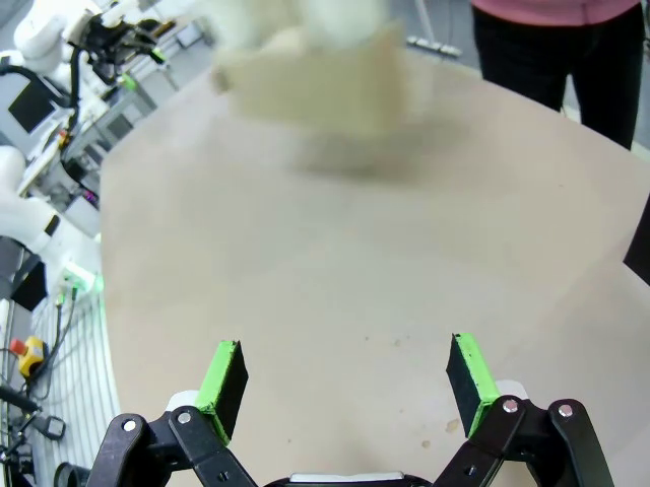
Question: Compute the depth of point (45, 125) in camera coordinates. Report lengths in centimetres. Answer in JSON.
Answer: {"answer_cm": 233.5}

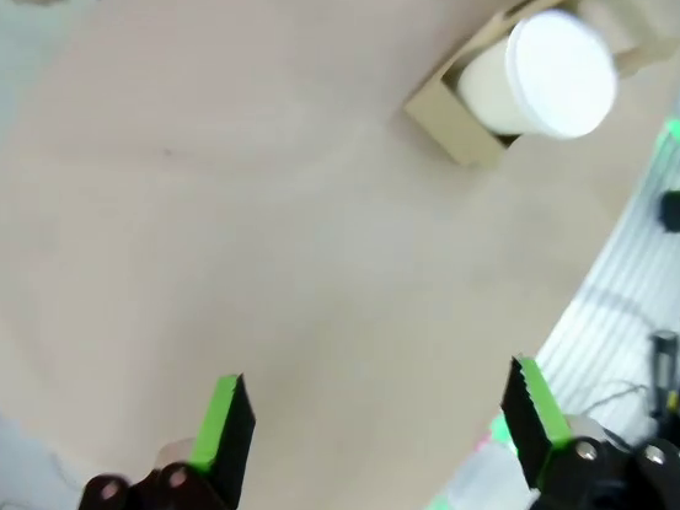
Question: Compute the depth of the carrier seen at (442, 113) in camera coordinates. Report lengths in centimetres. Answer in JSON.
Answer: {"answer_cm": 37.1}

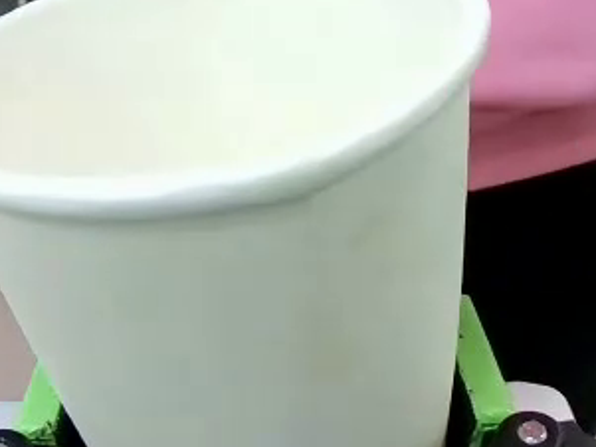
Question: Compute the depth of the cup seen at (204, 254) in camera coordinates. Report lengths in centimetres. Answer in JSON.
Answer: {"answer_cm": 6.7}

